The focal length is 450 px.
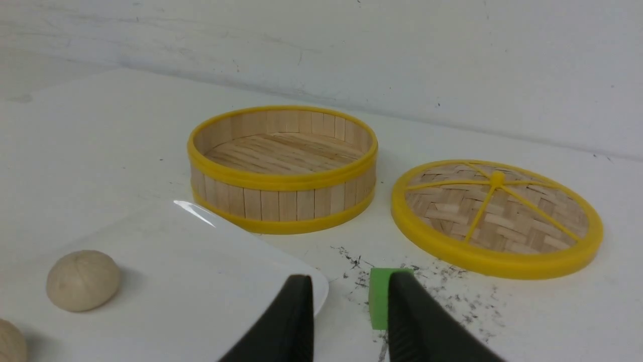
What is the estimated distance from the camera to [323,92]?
837mm

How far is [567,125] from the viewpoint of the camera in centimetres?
67.9

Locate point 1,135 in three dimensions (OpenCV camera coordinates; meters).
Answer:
(-0.489, -0.080, 0.676)

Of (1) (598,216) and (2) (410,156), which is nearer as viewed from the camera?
(1) (598,216)

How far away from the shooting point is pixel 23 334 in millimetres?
346

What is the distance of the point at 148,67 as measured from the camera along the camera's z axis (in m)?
1.004

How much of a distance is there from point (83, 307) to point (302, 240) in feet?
0.659

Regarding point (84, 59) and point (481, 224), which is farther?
point (84, 59)

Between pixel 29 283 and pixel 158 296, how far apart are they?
115 millimetres

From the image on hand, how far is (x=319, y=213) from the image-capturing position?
1.544 feet

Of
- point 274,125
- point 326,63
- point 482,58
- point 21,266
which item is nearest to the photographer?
point 21,266

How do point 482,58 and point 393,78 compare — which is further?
point 393,78

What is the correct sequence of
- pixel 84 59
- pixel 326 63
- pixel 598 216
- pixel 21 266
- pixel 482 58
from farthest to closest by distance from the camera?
1. pixel 84 59
2. pixel 326 63
3. pixel 482 58
4. pixel 598 216
5. pixel 21 266

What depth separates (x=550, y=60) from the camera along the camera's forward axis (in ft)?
2.133

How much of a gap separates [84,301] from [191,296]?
0.079 meters

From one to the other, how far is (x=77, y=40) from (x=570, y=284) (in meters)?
1.129

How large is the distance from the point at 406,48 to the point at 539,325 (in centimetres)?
49.8

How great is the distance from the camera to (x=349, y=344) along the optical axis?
1.136 ft

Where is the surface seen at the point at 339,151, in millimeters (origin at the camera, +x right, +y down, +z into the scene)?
(11, -49, 589)

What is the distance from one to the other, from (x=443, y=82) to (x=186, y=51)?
1.749 feet

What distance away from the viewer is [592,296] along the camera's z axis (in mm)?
399

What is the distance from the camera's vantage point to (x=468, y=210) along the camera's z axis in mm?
466

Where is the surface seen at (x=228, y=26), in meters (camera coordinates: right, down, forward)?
(-0.193, -0.307, 0.866)
